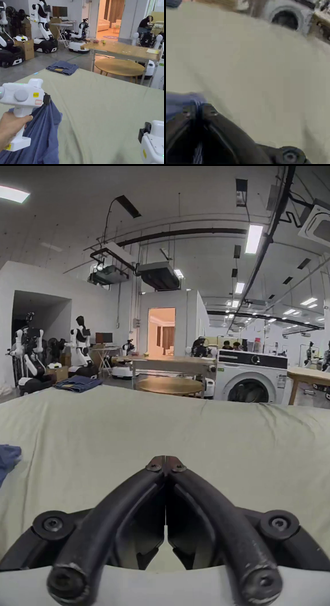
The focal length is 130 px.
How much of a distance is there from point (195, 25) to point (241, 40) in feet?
0.78

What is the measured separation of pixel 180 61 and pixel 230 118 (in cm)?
23.3

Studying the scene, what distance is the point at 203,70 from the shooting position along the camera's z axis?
0.38 meters

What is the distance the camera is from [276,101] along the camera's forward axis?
0.43 meters

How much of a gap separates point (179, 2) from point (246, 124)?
31.28 inches

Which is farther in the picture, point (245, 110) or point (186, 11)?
point (186, 11)

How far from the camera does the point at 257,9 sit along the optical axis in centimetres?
138.0

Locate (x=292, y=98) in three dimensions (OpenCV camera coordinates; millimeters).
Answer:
(166, 65, 473)

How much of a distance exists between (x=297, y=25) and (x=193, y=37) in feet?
4.43

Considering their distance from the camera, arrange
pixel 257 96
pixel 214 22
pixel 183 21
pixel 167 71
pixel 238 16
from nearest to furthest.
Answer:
pixel 167 71 < pixel 257 96 < pixel 183 21 < pixel 214 22 < pixel 238 16

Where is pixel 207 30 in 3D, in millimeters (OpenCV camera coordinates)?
(-179, -236, 536)

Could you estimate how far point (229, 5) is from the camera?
1.36 metres

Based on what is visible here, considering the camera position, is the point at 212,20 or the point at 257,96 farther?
the point at 212,20

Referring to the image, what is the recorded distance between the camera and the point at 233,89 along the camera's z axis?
0.39 metres

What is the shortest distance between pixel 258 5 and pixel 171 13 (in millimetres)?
1125

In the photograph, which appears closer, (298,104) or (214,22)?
(298,104)

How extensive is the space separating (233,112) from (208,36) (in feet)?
1.14

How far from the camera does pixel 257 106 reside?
387 millimetres

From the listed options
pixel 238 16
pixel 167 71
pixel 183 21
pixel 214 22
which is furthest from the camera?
pixel 238 16

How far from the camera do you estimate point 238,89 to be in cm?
39.6

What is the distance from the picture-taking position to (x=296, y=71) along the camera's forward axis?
0.60m

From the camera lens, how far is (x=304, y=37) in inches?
39.78

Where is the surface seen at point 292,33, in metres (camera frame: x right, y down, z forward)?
(0.375, -0.344, 0.954)
